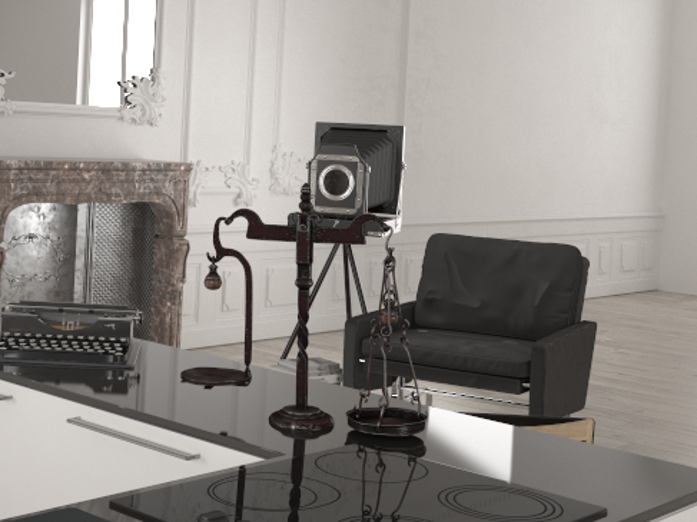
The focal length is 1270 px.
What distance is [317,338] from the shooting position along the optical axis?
908 centimetres

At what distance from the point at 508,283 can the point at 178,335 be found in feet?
6.99

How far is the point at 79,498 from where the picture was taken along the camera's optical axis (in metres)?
2.72

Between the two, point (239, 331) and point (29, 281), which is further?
point (239, 331)

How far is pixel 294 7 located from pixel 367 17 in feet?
2.71

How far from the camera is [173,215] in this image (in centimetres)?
742

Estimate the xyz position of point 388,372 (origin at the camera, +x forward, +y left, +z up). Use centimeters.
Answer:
(602, -18, -51)

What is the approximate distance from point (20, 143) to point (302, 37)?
8.32 feet

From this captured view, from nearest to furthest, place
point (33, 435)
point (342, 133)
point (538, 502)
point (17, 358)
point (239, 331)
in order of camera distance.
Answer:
point (538, 502)
point (33, 435)
point (17, 358)
point (342, 133)
point (239, 331)

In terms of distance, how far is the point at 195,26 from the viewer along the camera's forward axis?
7981mm

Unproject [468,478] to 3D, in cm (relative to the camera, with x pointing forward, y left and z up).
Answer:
(225, -20, -37)

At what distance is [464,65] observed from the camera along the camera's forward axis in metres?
10.4

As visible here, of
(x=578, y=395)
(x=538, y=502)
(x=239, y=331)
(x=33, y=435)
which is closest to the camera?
(x=538, y=502)

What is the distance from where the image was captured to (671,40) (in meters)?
13.3

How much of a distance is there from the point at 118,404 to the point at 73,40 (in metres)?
5.02

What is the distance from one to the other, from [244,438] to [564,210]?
32.0 ft

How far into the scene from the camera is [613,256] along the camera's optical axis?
12707 mm

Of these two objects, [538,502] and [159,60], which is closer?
[538,502]

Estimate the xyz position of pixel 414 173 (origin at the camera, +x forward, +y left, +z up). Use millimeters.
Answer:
(10049, -514, 690)

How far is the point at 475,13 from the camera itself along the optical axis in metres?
10.5

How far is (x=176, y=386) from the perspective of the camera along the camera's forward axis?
9.37ft

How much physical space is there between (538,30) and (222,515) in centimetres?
986

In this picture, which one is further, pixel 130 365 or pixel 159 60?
pixel 159 60
